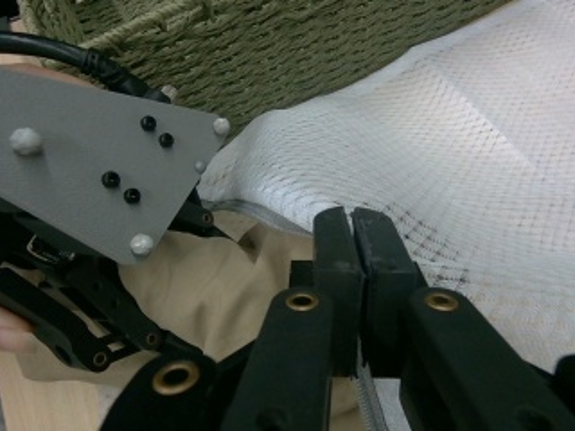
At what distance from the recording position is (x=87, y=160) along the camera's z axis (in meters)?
0.099

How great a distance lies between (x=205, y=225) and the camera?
19.0 centimetres

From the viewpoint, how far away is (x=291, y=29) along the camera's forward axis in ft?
0.809

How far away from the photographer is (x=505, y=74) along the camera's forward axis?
29.7cm

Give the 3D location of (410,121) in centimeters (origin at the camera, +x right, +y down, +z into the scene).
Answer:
(9.3, -7.1, 28.8)

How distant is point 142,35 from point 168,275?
12.3 centimetres

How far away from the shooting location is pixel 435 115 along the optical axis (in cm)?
28.7

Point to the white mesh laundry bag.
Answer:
(518, 153)

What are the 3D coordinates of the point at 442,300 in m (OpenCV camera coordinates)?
(0.029, 0.016, 0.071)

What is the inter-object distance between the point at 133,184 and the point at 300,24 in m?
0.185

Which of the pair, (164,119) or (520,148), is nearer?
(164,119)

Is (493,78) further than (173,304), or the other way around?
(493,78)

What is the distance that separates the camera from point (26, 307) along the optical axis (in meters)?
0.139

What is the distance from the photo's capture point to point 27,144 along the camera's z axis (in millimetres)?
87

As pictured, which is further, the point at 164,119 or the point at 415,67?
the point at 415,67

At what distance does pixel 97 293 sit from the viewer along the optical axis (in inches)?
6.17

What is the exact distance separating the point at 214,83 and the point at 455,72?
19.1 centimetres

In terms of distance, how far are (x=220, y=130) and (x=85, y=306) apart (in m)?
0.090
